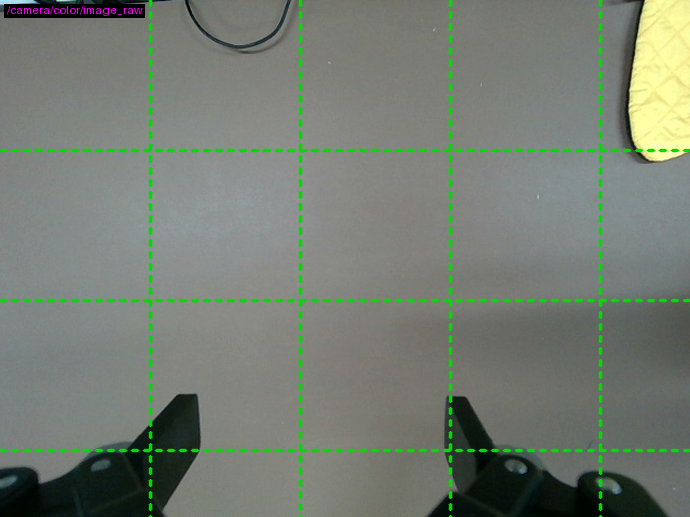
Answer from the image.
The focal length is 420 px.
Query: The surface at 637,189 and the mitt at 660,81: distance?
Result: 14.6 cm
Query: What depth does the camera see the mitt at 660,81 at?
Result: 56.9 cm
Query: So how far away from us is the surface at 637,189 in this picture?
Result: 59.2 cm
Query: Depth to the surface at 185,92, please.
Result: 60.7 cm
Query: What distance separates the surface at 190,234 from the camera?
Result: 61.9 cm
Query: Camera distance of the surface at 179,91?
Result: 60.7 cm
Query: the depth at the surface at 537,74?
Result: 58.8 cm
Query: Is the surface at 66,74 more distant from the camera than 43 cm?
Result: yep
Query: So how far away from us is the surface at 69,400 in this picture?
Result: 64.1 cm
